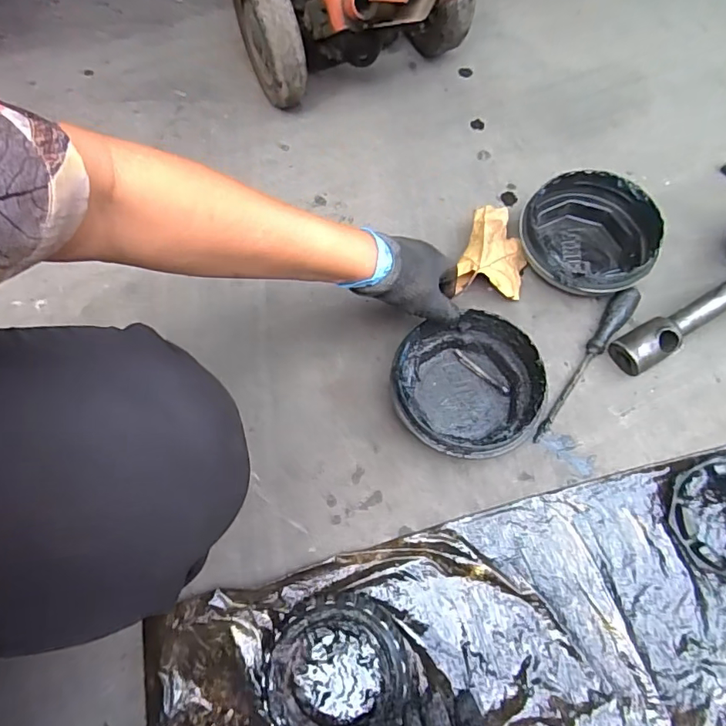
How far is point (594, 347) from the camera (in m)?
0.586
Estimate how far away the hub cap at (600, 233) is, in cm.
64.0
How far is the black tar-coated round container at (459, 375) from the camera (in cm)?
56.4
